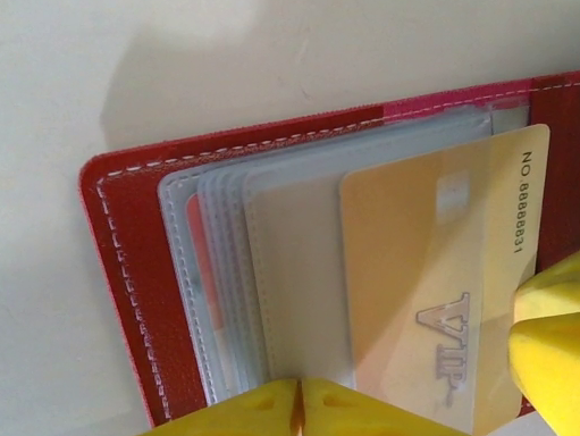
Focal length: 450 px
Which sits closer to the camera, the spot at pixel [396, 290] or the spot at pixel [45, 246], in this frame?
spot at pixel [45, 246]
Tell which is farther away: the spot at pixel [465, 337] or the spot at pixel [268, 239].
spot at pixel [465, 337]
Which is farther out, the spot at pixel [446, 210] or the spot at pixel [35, 164]?
spot at pixel [446, 210]
How far is the spot at pixel [383, 120] from where the picture was taken? I need it in centimetres. Number only.
9.0
Please determine how far apart the spot at pixel [268, 239] and the spot at pixel [446, 210] are. I need it in centimetres. Number only.
4.0
What's the length of the vector from the spot at pixel [45, 246] to the spot at pixel [383, 120]? I need it in centimetres. Number only.
6.6
